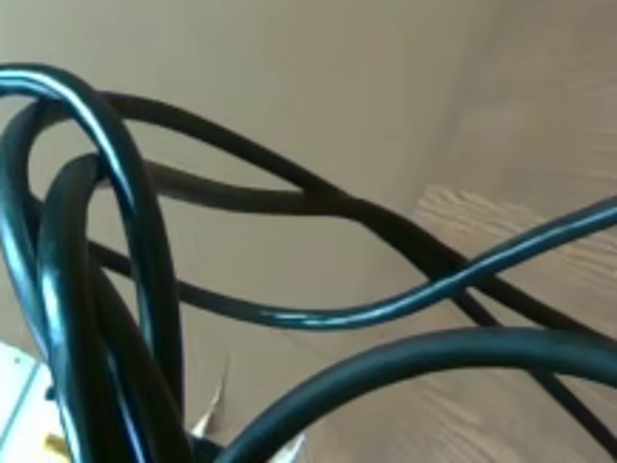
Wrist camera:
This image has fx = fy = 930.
In this image, the depth of point <385, 274> is roughly 1102 millimetres.
In this image, the depth of point <248, 132> is roughly 1080 millimetres.
In this image, the depth of point <393, 458> is roughly 837 millimetres.
In this image, the depth of point <615, 72> is roughly 769 millimetres.
In this image, the depth of point <197, 237> is roughly 1075 millimetres.
In this image, the depth of point <231, 418> is roughly 1106 millimetres.
The depth of point <609, 106> is 750 millimetres.
